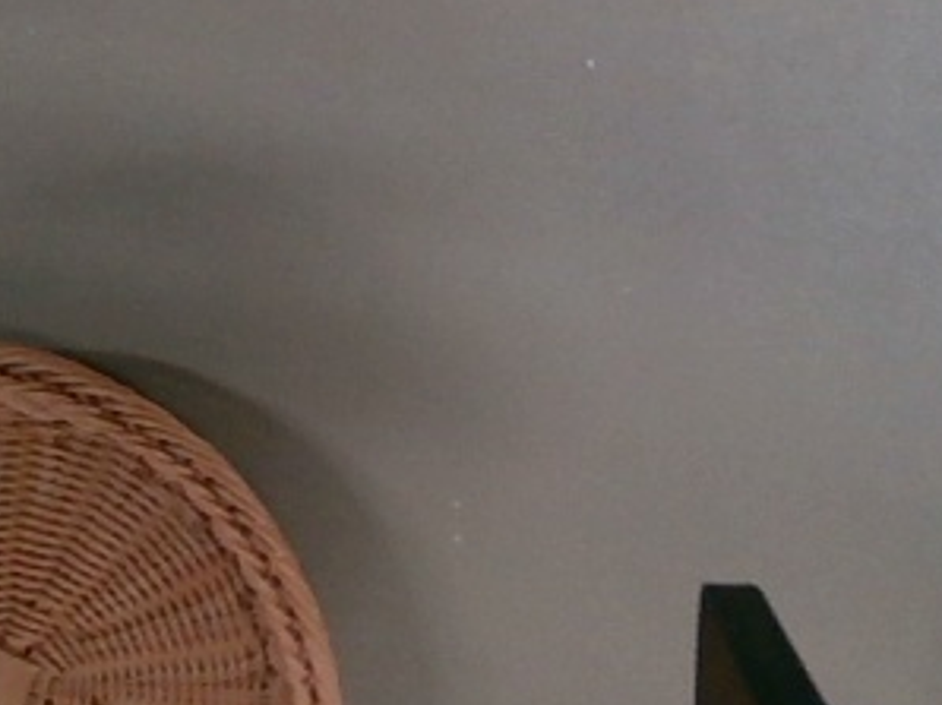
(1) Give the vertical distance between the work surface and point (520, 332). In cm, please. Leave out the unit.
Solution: 0.0
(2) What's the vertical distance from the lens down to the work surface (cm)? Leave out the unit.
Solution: 48.4
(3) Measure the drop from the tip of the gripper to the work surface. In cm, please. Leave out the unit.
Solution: 32.6
